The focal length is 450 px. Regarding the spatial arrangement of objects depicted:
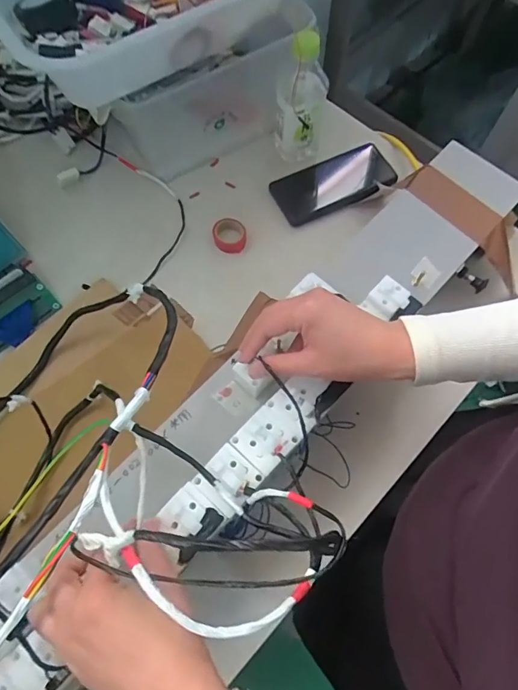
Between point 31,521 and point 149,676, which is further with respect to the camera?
point 31,521

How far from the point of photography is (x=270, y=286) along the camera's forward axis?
580 millimetres

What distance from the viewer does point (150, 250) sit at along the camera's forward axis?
0.62 m

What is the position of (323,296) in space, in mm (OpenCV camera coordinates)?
(53, -40, 373)

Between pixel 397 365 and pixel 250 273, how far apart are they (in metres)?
0.28

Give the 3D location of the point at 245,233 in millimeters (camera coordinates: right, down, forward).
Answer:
(-18, -148, 598)

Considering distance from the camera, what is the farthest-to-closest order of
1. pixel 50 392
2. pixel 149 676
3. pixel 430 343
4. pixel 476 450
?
1. pixel 50 392
2. pixel 476 450
3. pixel 430 343
4. pixel 149 676

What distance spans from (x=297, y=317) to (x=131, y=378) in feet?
0.86

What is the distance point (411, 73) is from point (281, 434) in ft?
7.06

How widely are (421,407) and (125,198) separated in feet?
1.56

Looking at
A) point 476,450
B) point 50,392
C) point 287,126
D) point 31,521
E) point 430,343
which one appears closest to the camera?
point 430,343

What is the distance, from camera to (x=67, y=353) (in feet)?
1.78

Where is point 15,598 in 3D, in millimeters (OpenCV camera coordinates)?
(-188, 195, 349)

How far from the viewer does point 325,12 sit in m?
1.05

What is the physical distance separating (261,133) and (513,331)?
1.552 feet

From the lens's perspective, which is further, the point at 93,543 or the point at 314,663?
the point at 314,663

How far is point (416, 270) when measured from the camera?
1.623ft

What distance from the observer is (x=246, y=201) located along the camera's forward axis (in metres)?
0.62

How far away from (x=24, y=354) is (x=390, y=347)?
0.42 metres

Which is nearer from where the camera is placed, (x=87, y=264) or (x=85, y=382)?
(x=85, y=382)

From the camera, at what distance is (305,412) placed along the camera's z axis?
1.328 feet

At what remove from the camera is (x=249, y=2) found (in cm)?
46.1

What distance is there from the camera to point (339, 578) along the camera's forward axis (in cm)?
47.9
